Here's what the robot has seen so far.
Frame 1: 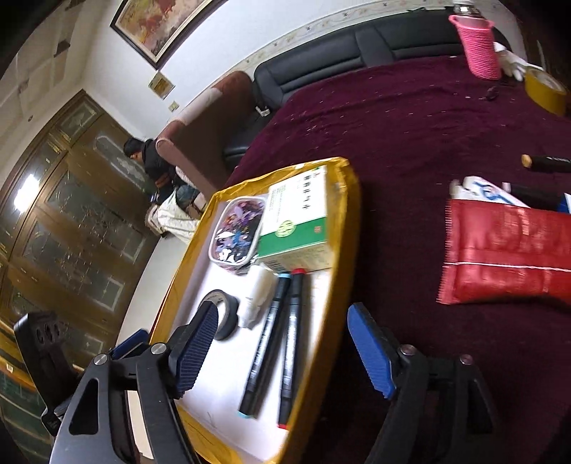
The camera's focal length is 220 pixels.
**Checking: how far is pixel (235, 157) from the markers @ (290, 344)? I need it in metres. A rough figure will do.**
roughly 1.3 meters

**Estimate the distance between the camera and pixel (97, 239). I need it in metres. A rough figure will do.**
roughly 2.1 meters

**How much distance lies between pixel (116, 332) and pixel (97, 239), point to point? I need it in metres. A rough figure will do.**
roughly 1.3 meters

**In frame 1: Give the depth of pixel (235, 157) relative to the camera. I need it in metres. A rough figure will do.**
roughly 1.3 meters

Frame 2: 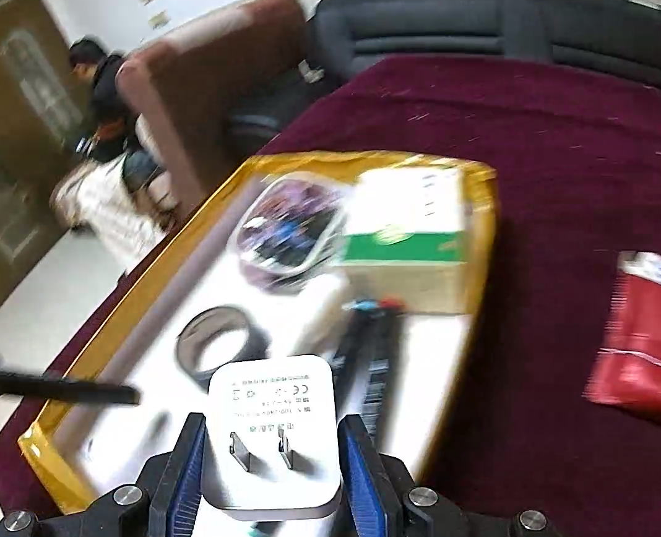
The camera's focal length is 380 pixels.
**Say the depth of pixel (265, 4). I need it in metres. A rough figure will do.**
roughly 1.4 meters

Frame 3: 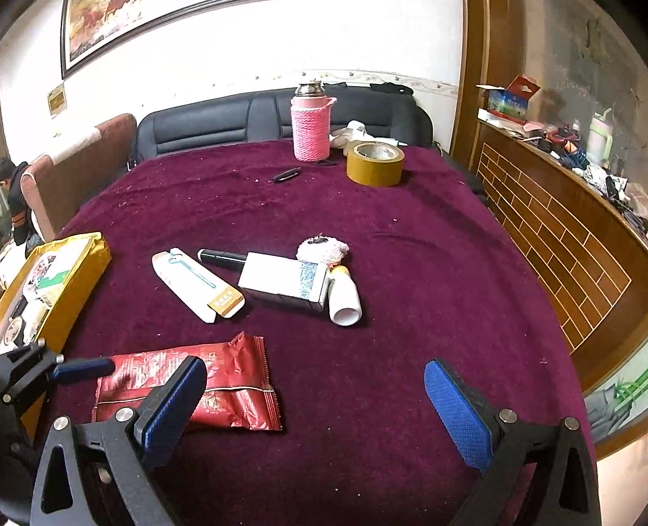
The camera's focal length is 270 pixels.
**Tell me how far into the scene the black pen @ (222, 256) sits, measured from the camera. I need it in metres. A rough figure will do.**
roughly 0.3 meters

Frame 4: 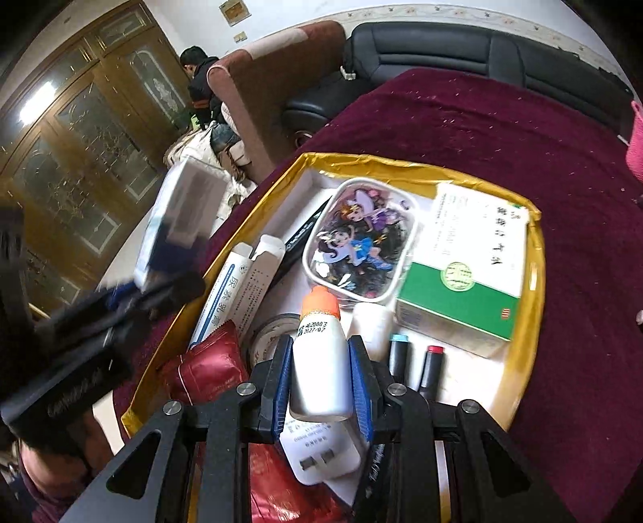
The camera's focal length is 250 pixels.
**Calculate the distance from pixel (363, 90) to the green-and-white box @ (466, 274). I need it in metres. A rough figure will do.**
roughly 1.4 meters

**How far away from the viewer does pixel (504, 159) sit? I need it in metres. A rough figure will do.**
roughly 0.2 meters

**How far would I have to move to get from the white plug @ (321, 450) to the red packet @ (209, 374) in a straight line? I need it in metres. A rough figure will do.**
roughly 0.1 meters

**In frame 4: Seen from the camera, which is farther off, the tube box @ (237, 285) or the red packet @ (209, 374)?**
the tube box

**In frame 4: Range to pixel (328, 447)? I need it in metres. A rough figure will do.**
roughly 0.1 meters

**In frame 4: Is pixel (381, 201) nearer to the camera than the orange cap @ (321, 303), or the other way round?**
the orange cap @ (321, 303)

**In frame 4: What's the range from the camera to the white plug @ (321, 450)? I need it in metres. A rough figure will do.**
roughly 0.1 meters

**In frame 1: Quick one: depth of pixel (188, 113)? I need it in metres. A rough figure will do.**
roughly 1.1 meters

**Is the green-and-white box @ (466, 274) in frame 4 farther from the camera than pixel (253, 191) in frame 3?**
no

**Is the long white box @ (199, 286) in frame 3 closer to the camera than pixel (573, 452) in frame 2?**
no

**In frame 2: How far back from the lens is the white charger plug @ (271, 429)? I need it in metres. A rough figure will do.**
roughly 0.1 meters

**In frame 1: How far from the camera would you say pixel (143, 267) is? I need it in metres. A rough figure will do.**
roughly 2.7 meters

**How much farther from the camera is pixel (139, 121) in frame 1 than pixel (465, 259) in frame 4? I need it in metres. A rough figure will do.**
2.0 meters

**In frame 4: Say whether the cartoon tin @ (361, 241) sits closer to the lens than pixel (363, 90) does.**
yes

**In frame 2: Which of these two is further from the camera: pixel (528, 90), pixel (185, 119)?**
pixel (185, 119)

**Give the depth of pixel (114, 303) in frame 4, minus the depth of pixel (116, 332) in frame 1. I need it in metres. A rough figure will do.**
-2.1 meters

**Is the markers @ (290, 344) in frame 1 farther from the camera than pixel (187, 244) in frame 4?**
yes

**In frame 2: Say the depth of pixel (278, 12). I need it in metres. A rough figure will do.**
roughly 1.4 meters

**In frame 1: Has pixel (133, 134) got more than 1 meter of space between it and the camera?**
yes

